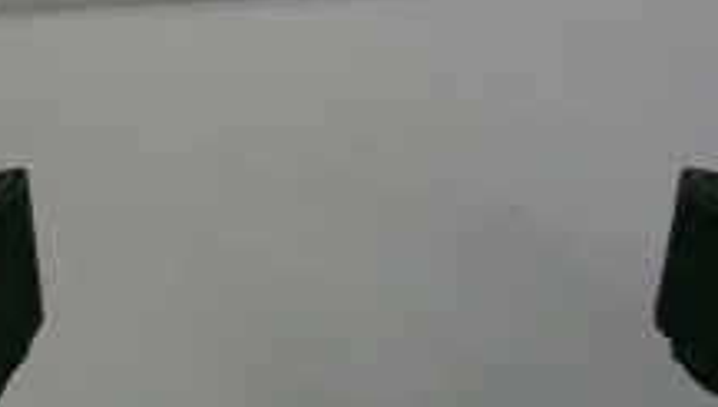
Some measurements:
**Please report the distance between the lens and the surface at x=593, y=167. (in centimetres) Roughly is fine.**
It's about 21 centimetres away.

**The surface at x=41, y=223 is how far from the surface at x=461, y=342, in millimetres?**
It's about 119 millimetres.

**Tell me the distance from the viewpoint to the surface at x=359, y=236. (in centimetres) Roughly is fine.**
I'd estimate 19 centimetres.

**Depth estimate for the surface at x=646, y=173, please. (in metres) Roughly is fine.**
Approximately 0.21 metres.

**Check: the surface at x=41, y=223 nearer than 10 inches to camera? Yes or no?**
Yes.

